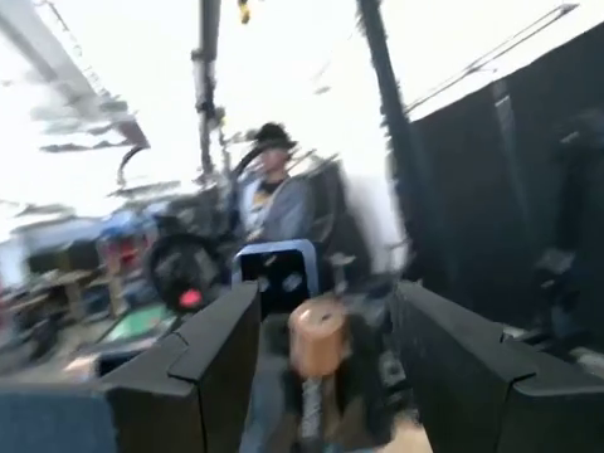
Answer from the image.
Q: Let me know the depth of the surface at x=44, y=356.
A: 4.56 metres from the camera.
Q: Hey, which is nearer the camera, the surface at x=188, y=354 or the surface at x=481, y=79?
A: Going with the surface at x=188, y=354.
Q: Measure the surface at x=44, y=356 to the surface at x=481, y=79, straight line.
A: I get 5.16 metres.
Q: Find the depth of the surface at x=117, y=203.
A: About 4.75 metres from the camera.
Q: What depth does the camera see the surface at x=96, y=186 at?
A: Roughly 4.71 metres.
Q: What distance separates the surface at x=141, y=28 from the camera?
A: About 3.10 metres.
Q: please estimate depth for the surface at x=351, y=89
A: Approximately 4.04 metres.
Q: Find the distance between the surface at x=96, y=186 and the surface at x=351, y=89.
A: Roughly 3.11 metres in a straight line.
